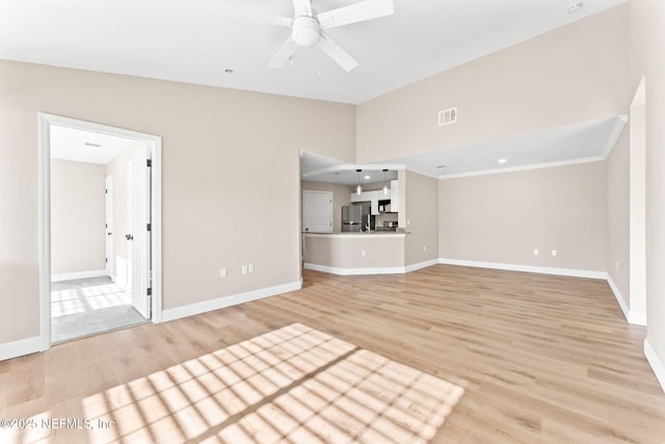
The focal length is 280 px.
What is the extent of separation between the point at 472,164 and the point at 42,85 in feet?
22.7

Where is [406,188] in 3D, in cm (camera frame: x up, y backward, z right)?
(77, -654, 172)

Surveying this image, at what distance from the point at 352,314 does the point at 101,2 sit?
397cm

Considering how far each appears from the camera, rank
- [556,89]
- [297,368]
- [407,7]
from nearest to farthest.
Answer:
[297,368] < [407,7] < [556,89]

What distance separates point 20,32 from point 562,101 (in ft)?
18.9

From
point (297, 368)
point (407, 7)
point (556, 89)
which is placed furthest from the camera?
point (556, 89)

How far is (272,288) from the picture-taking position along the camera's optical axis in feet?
15.0

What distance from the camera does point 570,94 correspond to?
3555 millimetres

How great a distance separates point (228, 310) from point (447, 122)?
4.45 meters

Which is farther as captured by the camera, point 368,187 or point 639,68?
point 368,187

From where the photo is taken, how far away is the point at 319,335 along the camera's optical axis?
3.06 meters

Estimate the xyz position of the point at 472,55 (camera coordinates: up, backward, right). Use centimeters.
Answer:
(242, -412, 203)

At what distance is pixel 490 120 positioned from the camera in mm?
4199

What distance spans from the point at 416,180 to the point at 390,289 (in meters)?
3.13

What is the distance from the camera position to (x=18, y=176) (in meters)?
2.68

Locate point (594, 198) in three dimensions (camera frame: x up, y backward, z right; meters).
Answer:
(0.48, -5.70, 5.28)

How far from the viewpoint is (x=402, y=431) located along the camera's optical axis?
1650mm

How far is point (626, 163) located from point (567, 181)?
284cm

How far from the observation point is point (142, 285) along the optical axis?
3689 millimetres

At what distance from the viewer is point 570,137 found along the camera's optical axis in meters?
4.21

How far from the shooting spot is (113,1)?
7.69ft

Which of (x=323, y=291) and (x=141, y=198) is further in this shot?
(x=323, y=291)

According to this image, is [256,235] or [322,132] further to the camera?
[322,132]
